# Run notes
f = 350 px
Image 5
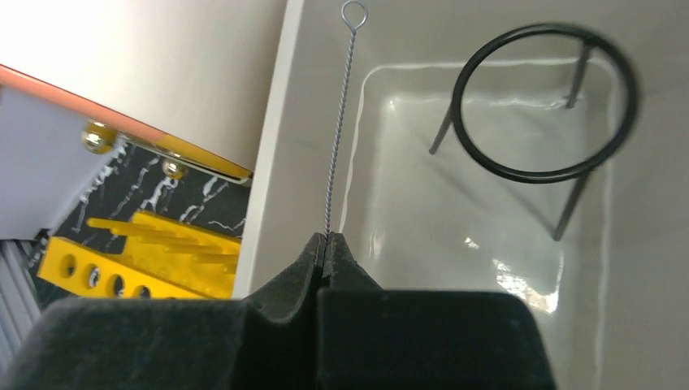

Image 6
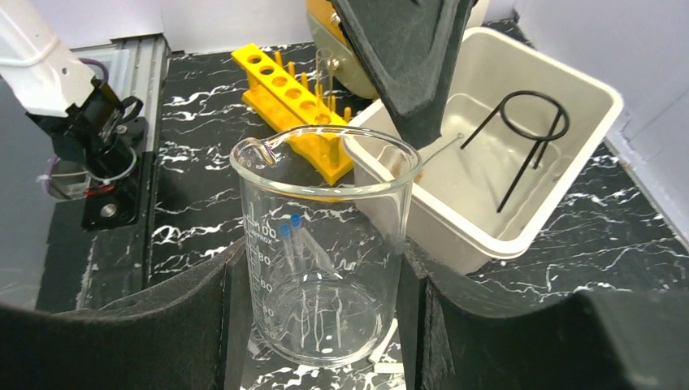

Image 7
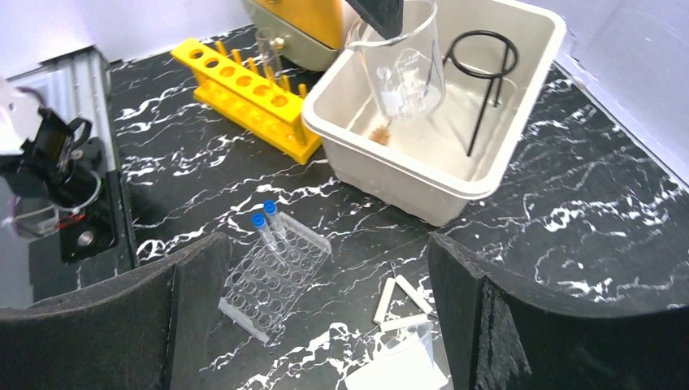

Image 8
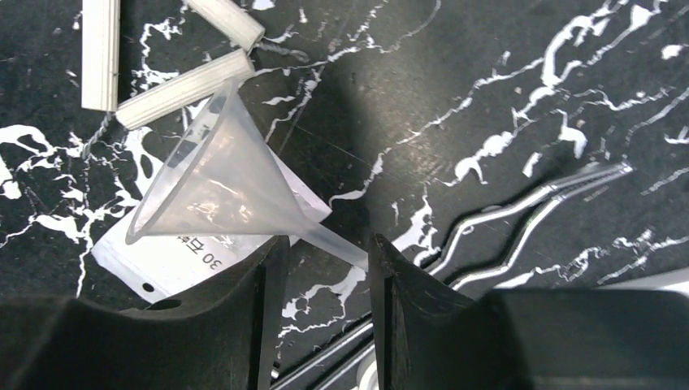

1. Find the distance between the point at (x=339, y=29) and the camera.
Roughly 13.4 centimeters.
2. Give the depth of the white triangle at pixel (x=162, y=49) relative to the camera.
That's 13.3 centimeters.
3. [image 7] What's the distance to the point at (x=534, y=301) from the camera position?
It's roughly 7.3 centimeters from the lens.
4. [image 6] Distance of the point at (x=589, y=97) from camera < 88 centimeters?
yes
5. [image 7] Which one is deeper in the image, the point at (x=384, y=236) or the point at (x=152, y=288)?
The farther one is the point at (x=384, y=236).
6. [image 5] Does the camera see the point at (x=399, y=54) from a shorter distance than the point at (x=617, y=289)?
no
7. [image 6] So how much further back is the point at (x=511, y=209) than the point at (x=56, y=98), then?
Depth difference is 11.7 centimeters.
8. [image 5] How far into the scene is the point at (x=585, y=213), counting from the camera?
About 25.0 centimeters.
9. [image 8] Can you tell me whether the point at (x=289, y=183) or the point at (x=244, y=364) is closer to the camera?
The point at (x=244, y=364) is nearer.
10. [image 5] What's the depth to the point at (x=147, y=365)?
3.0 centimeters or so.
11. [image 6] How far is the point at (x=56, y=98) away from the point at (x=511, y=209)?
Best guess: 55.7 centimeters.
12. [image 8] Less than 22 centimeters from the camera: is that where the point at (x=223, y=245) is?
yes
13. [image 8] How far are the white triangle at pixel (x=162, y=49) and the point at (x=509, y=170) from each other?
Best guess: 15.1 centimeters.
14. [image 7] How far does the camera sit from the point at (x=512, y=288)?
Its depth is about 8.3 centimeters.
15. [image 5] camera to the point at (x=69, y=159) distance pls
The depth is 48.0 centimeters.
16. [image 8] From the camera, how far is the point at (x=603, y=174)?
Around 15.7 centimeters.
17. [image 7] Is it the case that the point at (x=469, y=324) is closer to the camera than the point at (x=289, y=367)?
yes
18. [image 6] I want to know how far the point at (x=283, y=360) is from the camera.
38.5 centimeters, roughly.
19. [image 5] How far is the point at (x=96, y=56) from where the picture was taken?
The depth is 15.8 centimeters.
